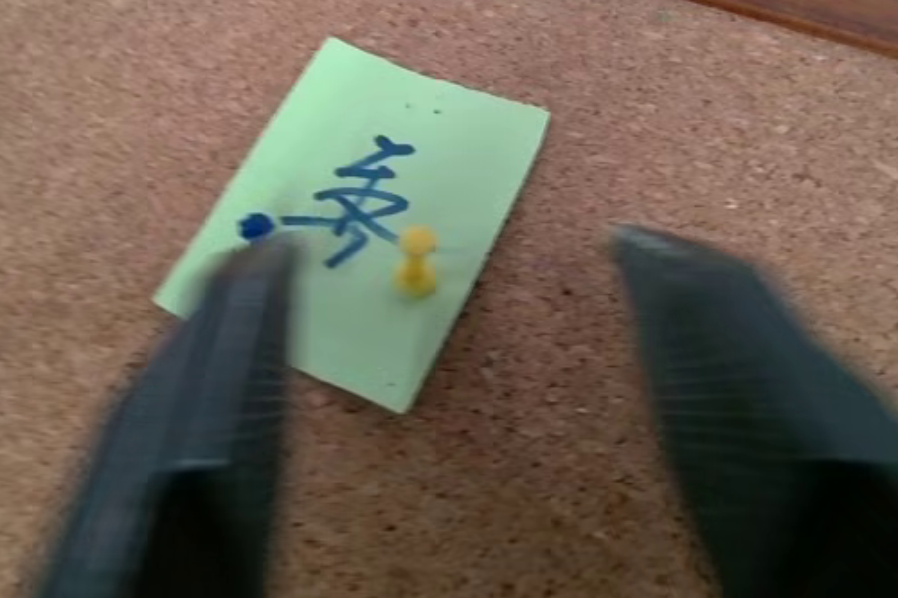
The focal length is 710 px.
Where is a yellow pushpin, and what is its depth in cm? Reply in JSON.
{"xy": [416, 278], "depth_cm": 12.5}
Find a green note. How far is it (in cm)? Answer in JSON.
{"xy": [368, 339], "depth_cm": 12.0}
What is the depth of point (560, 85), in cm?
15.0
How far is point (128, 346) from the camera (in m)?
0.123
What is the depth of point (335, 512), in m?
0.105
